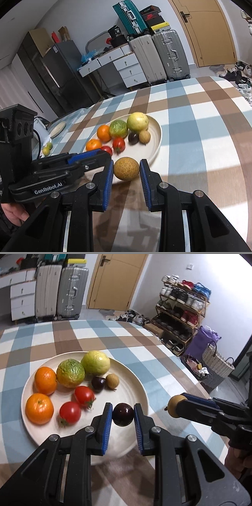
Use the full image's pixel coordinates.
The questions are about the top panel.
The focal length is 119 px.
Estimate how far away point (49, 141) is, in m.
0.795
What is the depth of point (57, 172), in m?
0.106
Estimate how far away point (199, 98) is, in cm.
28.0
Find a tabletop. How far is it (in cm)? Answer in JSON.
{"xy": [207, 139], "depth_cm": 18.6}
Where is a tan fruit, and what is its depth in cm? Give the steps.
Location: (126, 168)
Edges: (126, 156), (126, 181)
Apparent size = 181 − 156 = 25 px
True size ≈ 2.6 cm
Depth = focal length × true size / apparent size = 119 × 2.6 / 25 = 12.4 cm
